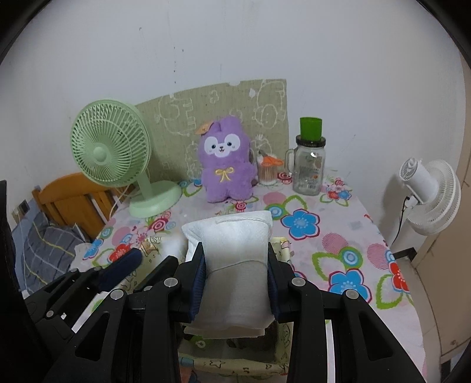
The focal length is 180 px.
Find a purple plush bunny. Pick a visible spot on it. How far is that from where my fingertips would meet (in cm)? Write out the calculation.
Where the fingertips would meet: at (235, 251), depth ~ 12.9 cm
Purple plush bunny: at (228, 174), depth ~ 42.9 cm
Ahead = object depth - fingertip depth = 42.9 - 12.9 = 30.0 cm
Right of the fingertips ~ -1.5 cm
Down from the fingertips ~ -10.0 cm
Distance = sqrt(ahead**2 + right**2 + down**2) = sqrt(30.0**2 + (-1.5)**2 + (-10.0)**2) = 31.7 cm
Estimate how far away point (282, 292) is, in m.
0.07
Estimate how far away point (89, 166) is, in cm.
32.1
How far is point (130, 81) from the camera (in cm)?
40.0
